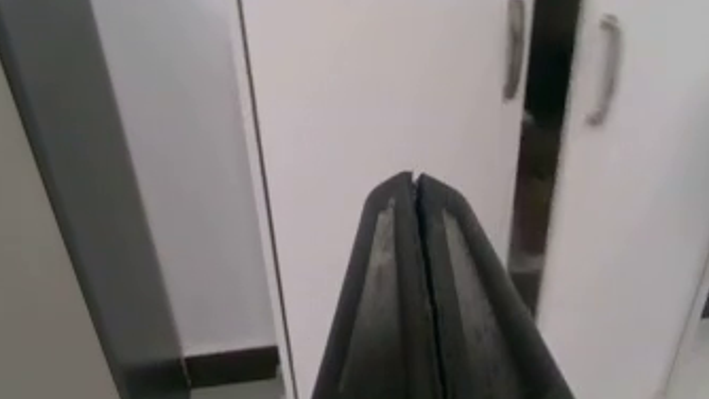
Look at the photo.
Question: Guess how far the point at column 321, row 198 is from the lens. In m, please. Roughly is fine.
Answer: 0.64 metres

Question: depth from camera for the point at column 183, row 5
In m, please. Roughly is fine.
Answer: 0.79 metres

Question: Depth estimate for the point at column 550, row 279, please. In m, please. Roughly is fine.
Answer: 0.74 metres

